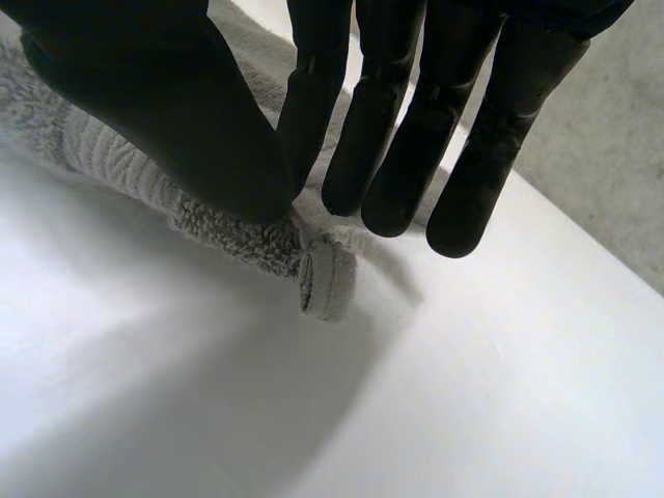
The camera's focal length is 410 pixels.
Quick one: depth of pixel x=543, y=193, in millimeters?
around 553 mm
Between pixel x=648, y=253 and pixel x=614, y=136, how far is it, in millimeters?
around 153 mm
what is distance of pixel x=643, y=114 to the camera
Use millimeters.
around 467 mm
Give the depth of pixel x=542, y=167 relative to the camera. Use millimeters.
around 546 mm
